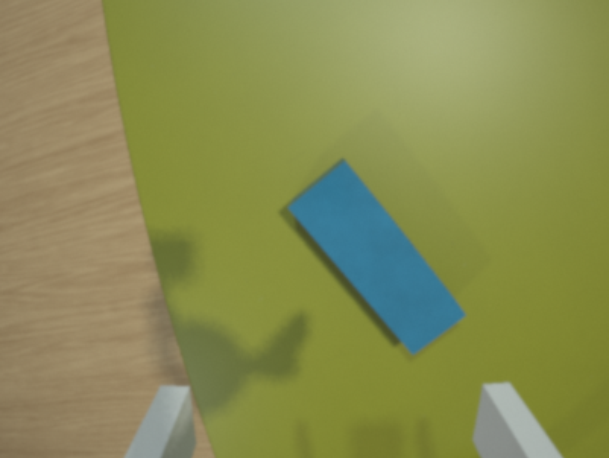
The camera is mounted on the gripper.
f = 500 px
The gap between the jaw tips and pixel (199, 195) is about 28.2 cm.
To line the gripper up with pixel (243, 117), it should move 5.9 cm left and 9.3 cm up.
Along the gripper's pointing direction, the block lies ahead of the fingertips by 21.9 cm.
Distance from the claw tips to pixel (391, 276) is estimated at 22.6 cm.
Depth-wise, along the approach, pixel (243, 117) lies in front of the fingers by 26.2 cm.
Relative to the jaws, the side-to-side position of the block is 4.1 cm right.
